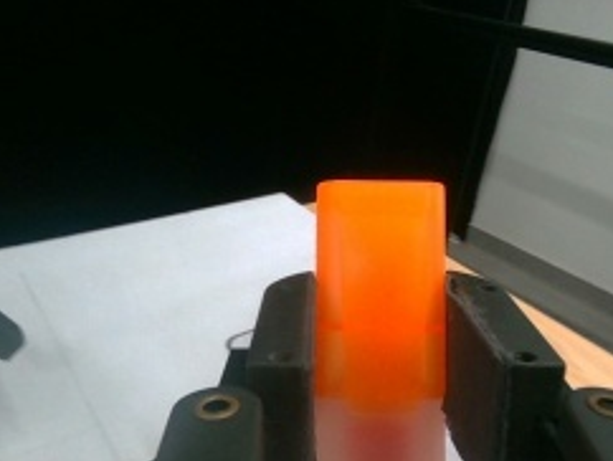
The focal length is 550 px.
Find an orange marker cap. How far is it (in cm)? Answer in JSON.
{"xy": [381, 236], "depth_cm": 9.8}
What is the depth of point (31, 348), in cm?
38.6
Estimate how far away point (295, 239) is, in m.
0.56
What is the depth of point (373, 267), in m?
0.10
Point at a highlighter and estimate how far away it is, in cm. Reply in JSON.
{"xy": [378, 363], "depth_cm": 9.6}
